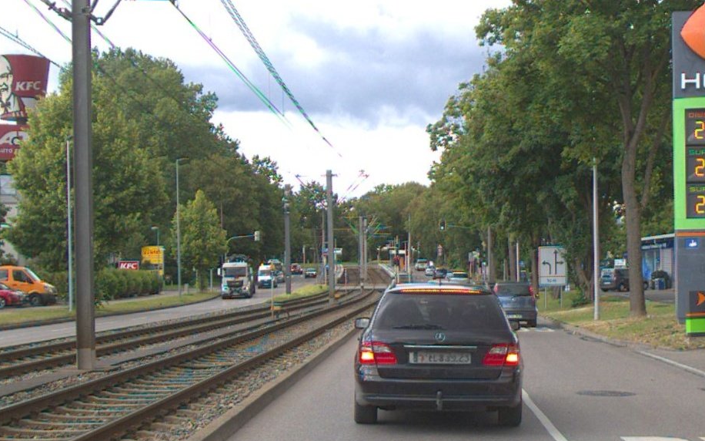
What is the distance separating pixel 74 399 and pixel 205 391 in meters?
1.64

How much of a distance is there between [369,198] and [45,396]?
57.0 metres

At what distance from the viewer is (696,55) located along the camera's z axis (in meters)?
31.0

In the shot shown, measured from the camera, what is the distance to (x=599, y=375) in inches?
793

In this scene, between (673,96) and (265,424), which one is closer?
(265,424)

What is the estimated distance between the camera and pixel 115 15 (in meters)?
20.9

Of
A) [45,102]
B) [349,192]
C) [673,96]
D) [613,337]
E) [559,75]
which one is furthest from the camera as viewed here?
[349,192]

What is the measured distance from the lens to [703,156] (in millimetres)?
30844

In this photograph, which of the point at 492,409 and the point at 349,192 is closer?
the point at 492,409

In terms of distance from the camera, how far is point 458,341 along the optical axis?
1205 cm

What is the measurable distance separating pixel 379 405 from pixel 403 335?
2.52 ft

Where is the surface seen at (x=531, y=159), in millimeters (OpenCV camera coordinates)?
(7217, -2340, 49967)

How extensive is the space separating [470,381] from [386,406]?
3.27 feet

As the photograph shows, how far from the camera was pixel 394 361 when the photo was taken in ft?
39.7

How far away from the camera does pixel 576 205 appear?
54203 millimetres

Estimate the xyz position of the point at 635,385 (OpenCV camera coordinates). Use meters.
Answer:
(4.26, 2.35, 18.40)

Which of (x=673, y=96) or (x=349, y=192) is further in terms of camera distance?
(x=349, y=192)

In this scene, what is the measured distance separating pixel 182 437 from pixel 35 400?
4816 mm

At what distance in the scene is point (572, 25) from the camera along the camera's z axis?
109 feet

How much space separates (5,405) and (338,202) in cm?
5840

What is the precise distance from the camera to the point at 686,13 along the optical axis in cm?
3102

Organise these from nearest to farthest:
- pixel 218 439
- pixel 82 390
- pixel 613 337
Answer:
pixel 218 439 < pixel 82 390 < pixel 613 337

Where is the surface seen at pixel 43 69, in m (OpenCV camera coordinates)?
(-18.83, -8.79, 78.38)
